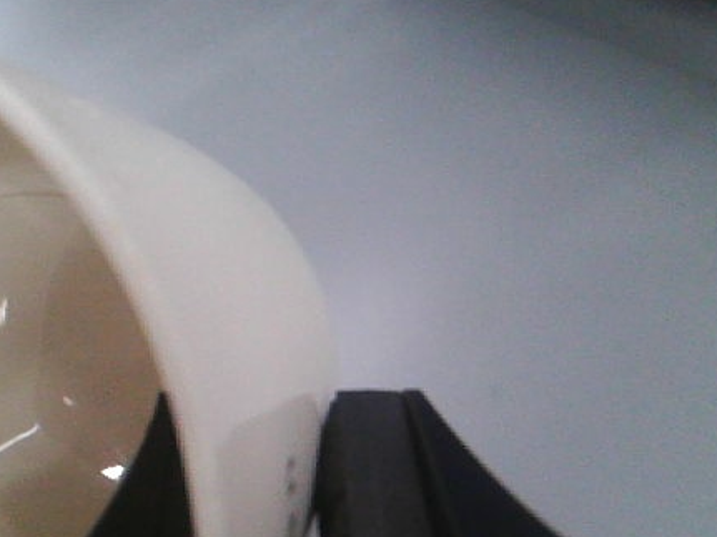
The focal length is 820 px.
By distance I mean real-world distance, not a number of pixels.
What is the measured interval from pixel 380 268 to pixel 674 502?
55.3 cm

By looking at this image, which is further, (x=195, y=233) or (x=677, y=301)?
(x=677, y=301)

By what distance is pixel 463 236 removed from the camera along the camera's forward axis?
4.838ft

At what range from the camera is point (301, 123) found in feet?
5.504

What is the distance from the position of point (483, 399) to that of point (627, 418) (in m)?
0.203

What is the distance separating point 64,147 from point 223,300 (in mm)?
29

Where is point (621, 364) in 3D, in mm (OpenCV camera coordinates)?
(395, 145, 1302)

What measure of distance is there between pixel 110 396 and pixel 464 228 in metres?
1.337

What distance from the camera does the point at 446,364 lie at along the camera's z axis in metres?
1.288

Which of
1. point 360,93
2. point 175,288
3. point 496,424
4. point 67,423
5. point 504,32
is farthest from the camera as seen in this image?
point 504,32

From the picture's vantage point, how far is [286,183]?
61.10 inches

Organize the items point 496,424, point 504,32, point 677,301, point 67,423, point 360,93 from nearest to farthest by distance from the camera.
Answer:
point 67,423
point 496,424
point 677,301
point 360,93
point 504,32

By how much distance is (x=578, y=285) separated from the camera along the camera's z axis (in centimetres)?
140.7

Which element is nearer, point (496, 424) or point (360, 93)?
point (496, 424)

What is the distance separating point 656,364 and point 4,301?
1.254 m

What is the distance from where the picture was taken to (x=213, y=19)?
1941 mm

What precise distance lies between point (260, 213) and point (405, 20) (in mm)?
1898

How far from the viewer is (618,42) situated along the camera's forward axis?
1898 millimetres

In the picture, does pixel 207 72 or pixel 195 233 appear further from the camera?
pixel 207 72

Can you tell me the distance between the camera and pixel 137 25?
1.913 meters

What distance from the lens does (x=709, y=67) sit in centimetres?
183.8

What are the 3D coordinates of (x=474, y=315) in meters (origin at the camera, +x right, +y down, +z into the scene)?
(0.186, 0.074, 1.355)

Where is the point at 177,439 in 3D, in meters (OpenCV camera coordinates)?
(-0.020, 0.019, 0.089)
